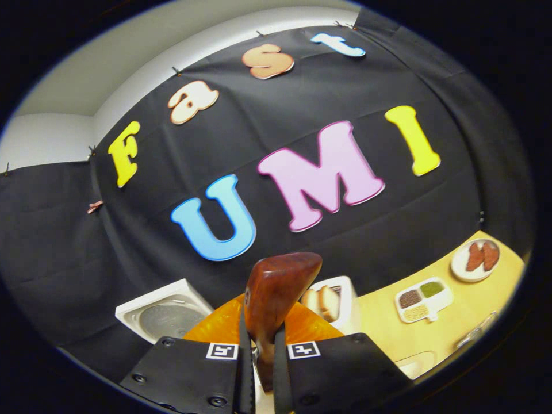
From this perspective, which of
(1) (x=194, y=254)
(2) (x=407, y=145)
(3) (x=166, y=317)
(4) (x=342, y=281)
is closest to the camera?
(3) (x=166, y=317)

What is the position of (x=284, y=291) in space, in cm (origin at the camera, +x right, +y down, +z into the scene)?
(0.4, 4.1, 7.1)

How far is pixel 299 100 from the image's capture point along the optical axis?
55.5 cm

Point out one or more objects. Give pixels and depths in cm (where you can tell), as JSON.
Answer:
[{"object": "holder", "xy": [334, 300], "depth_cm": 35.1}, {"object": "dish", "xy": [422, 298]}, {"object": "lid", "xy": [167, 315], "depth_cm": 28.9}, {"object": "spoon handle", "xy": [276, 291], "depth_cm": 7.1}]

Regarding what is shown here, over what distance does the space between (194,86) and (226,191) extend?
0.57m

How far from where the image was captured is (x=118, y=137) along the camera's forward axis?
23.50 inches

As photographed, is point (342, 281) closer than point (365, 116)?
Yes

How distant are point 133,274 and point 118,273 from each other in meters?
0.11

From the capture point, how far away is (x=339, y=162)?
0.56 metres

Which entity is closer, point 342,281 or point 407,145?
point 342,281

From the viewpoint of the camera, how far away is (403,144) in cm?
51.6

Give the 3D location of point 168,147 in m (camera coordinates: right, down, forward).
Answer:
(-0.419, -0.274, 0.606)

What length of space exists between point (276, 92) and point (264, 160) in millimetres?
313

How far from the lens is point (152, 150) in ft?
1.98

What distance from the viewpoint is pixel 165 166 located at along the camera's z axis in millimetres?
615

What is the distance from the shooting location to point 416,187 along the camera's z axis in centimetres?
52.4

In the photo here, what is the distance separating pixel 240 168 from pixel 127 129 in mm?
644

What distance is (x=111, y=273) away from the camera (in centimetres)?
60.6
